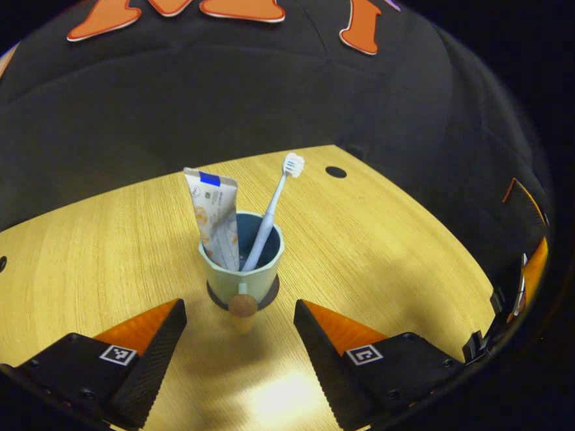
distance from the wooden desktop at (83, 258) to the point at (391, 287) is roughly 51.5 cm
distance from the point at (381, 193) to the point at (179, 290) is roughly 46.9 cm
distance from the point at (278, 69) to the point at (148, 236) is roughly 43.1 cm
distance from the point at (196, 97) to the point at (391, 299) is roughly 49.8 cm
The camera depth at the wooden desktop at (83, 258) is 21.3 cm.
Depth-wise, of the point at (381, 193) and the point at (196, 97), the nearer is the point at (196, 97).
Between the point at (391, 299) and the point at (179, 290), the one closer to the camera is the point at (179, 290).
In this image, the depth of the point at (148, 236) is roughly 27.8 cm.
